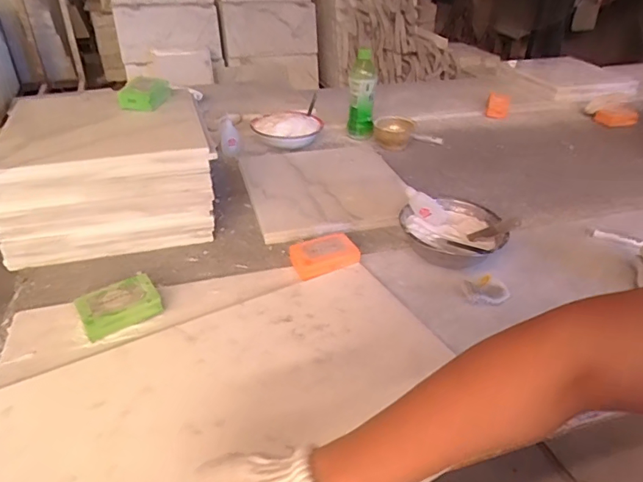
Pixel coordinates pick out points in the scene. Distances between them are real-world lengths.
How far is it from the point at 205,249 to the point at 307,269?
0.607 feet

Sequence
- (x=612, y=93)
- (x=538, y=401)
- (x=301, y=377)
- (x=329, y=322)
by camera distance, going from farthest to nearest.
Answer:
(x=612, y=93) → (x=329, y=322) → (x=301, y=377) → (x=538, y=401)

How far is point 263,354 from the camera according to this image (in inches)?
21.24

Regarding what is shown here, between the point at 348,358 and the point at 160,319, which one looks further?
the point at 160,319

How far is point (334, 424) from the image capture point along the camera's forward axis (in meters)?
0.47

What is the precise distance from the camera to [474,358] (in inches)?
13.88

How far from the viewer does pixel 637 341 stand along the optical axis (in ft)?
0.92

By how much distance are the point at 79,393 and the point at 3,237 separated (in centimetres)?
30.4

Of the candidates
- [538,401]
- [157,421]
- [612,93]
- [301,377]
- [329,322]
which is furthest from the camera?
[612,93]

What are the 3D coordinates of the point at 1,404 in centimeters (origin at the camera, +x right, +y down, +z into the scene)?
(-33.0, 16.9, 47.3)

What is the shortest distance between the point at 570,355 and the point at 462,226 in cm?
46.0

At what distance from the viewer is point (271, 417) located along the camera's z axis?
47.3cm

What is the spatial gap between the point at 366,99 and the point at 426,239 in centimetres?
49.5

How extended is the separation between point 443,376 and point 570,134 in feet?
3.47

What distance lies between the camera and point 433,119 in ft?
4.09

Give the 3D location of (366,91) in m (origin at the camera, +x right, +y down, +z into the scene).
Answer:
(0.103, -0.343, 1.057)

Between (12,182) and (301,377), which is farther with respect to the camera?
(12,182)

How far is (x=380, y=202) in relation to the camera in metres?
0.83

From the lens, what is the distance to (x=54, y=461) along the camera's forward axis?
1.400 ft

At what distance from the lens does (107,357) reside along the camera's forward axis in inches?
21.00

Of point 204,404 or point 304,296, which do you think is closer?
point 204,404

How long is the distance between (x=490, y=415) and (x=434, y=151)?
82.8 cm

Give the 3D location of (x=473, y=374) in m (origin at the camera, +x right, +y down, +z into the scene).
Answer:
(0.114, 0.100, 0.344)
